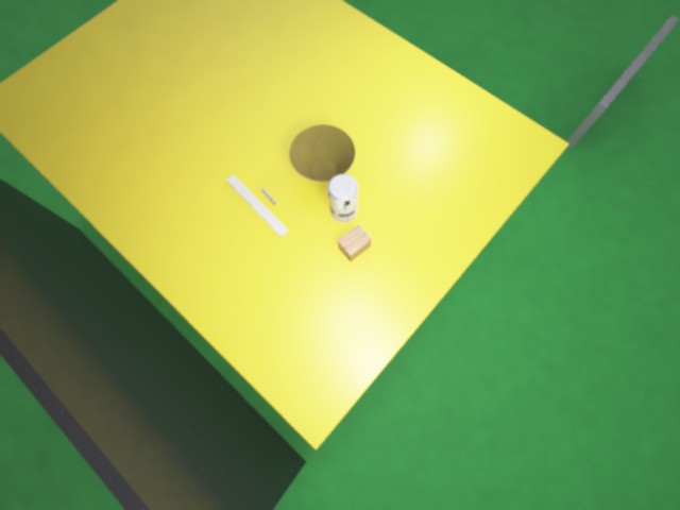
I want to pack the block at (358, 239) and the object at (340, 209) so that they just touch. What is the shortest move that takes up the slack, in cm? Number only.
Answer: 3
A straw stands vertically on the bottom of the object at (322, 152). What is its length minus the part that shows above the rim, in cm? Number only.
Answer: 8
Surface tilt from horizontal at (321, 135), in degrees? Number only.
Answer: 59
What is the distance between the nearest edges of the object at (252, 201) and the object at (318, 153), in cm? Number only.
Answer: 12
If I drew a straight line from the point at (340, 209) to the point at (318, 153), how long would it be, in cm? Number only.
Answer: 20
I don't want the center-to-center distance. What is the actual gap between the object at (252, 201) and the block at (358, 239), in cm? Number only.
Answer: 13
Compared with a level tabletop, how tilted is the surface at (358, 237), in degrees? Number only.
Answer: 0
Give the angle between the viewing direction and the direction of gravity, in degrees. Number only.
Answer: 20
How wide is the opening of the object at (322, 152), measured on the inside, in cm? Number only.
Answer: 15
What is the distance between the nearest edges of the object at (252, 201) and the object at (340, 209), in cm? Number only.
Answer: 11
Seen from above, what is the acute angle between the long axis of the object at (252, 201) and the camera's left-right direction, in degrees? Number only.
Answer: 47
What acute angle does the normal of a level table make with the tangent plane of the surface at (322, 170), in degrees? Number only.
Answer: 90
